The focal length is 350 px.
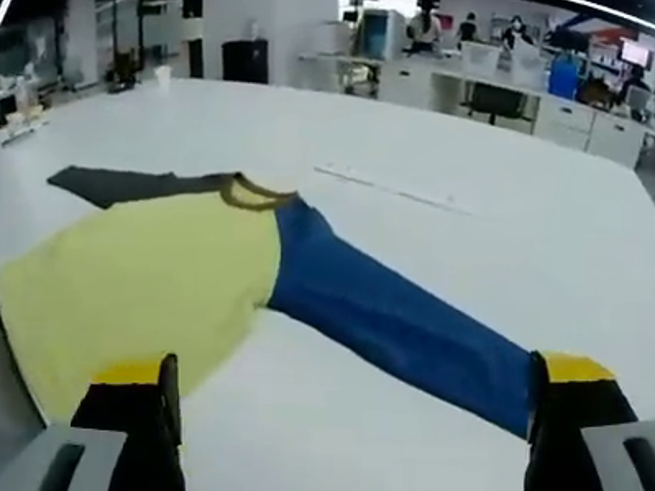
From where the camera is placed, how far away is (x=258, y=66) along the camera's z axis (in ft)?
8.795

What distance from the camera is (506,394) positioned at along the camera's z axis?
255mm

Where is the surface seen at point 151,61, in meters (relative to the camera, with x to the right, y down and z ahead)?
(-3.605, -3.524, 5.579)

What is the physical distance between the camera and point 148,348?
29.4 cm

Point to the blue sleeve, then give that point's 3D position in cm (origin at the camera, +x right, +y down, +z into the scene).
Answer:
[393, 321], at (6.4, 7.6, 33.6)

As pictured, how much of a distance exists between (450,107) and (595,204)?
2.472m

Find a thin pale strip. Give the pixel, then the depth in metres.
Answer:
(393, 189), 0.577 metres

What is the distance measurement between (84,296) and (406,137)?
75.5 centimetres

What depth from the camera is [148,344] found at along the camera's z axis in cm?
29.9

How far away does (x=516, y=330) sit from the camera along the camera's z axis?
32.0cm

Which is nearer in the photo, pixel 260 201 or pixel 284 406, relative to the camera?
pixel 284 406

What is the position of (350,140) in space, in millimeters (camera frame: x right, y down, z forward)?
(52, -242, 775)

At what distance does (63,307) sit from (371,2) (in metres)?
6.726

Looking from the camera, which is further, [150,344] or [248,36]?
[248,36]

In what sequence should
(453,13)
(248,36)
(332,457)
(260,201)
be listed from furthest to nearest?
(453,13)
(248,36)
(260,201)
(332,457)

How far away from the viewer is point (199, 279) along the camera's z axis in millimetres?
379

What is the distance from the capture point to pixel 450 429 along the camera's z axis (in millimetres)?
240

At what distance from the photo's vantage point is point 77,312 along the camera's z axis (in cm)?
31.6

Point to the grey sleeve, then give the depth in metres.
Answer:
(128, 186), 0.570 metres

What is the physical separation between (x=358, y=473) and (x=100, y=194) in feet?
1.989
